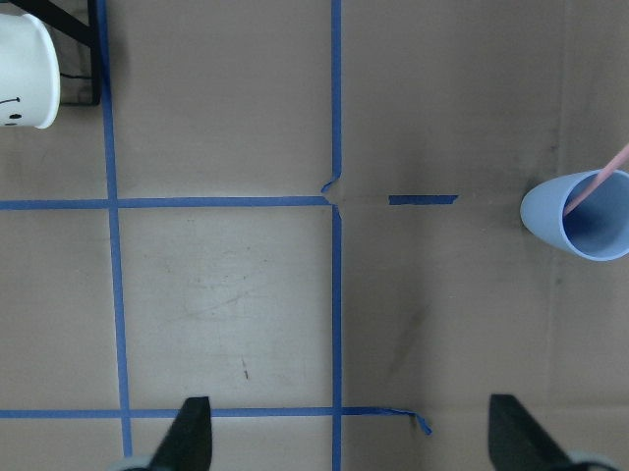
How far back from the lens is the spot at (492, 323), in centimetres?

About 50.5 centimetres

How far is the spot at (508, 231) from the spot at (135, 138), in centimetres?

About 41.1 centimetres

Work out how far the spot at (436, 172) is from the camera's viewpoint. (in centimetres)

About 48.5 centimetres

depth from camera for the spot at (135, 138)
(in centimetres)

About 47.9 centimetres

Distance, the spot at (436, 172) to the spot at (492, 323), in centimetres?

About 18.0 centimetres

